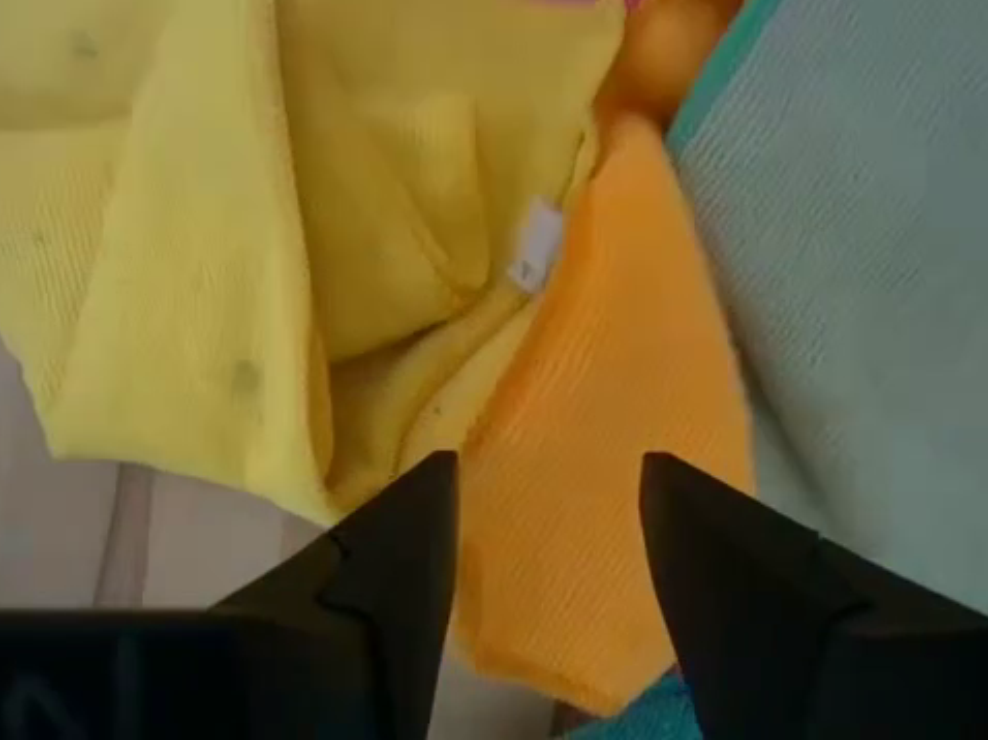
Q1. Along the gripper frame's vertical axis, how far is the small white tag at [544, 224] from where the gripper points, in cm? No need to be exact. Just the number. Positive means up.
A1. 3

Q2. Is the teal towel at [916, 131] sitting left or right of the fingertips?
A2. right

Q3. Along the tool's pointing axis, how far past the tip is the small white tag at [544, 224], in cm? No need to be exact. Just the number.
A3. 7

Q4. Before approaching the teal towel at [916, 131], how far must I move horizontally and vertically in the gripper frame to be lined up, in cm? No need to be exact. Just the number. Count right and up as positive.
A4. (8, 6)

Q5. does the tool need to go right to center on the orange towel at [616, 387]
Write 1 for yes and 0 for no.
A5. 1

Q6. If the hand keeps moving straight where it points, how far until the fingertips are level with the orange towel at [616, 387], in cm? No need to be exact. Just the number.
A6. 3

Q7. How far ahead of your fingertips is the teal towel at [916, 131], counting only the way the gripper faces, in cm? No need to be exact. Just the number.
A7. 6

